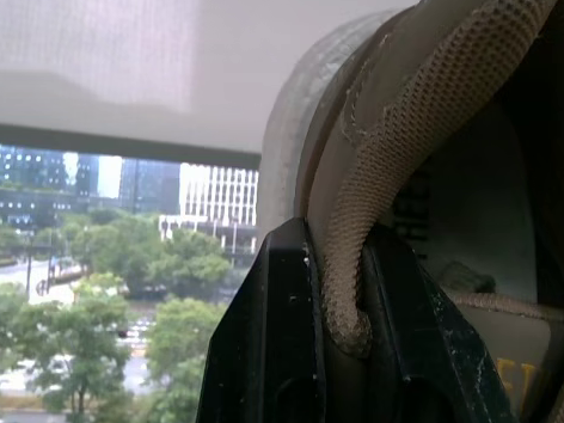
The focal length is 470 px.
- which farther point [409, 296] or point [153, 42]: point [153, 42]
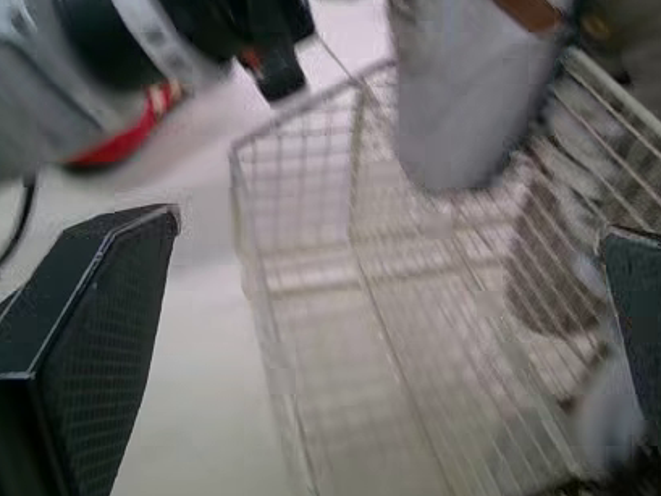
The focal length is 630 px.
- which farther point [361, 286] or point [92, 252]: point [361, 286]
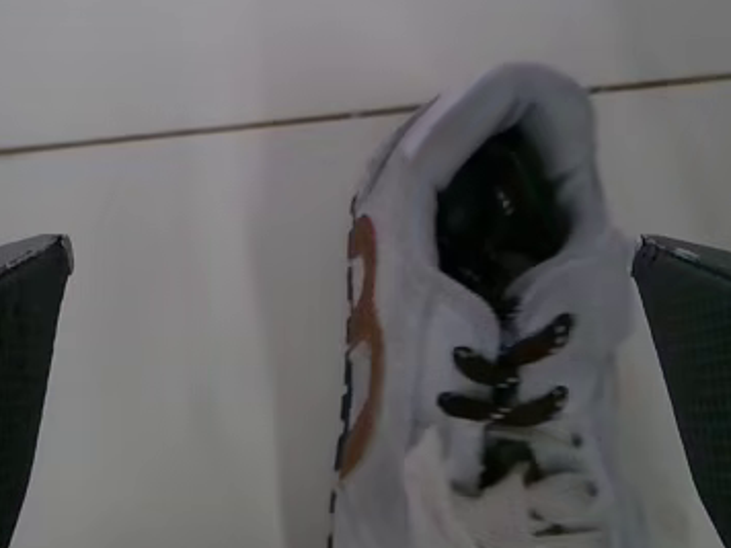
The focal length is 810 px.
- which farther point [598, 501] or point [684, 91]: point [684, 91]
